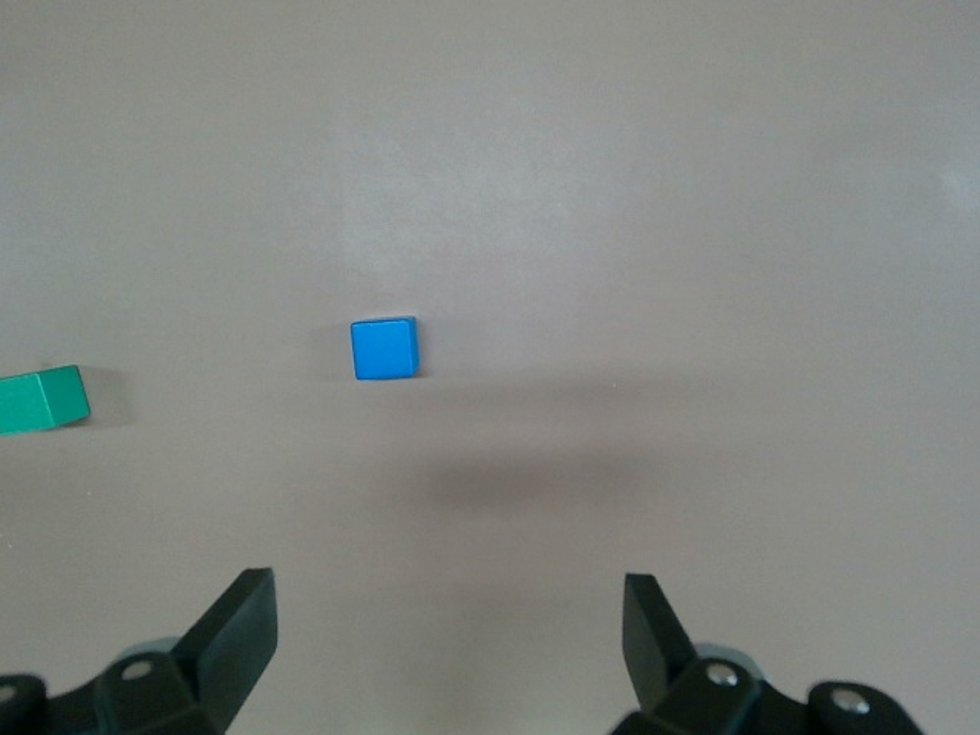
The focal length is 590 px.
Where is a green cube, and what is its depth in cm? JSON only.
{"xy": [45, 400], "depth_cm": 50.9}
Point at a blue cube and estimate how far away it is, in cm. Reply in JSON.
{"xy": [385, 348], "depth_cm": 50.2}
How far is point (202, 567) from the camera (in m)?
0.583
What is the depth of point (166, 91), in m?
0.515
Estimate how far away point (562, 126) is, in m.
0.521
